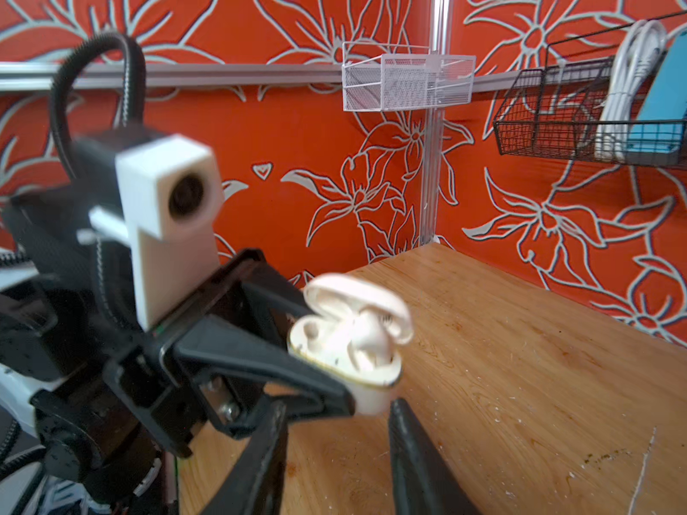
Question: Point (x=639, y=41) or point (x=177, y=354), which one's closer?
Answer: That's point (x=177, y=354).

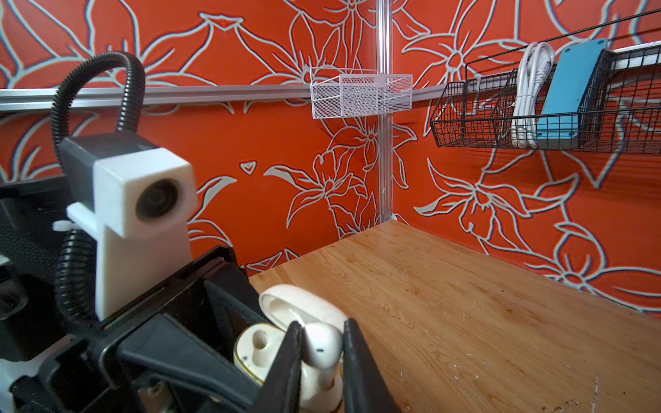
Question: Point (x=392, y=149) or point (x=402, y=275), which one's closer?
Answer: That's point (x=402, y=275).

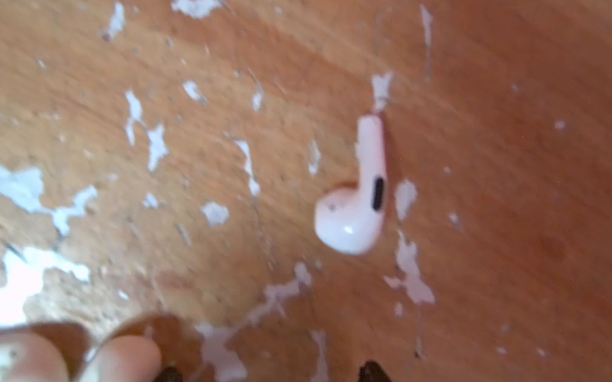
Question: Point (x=109, y=368) or point (x=607, y=125), which one's closer?
Answer: That's point (x=109, y=368).

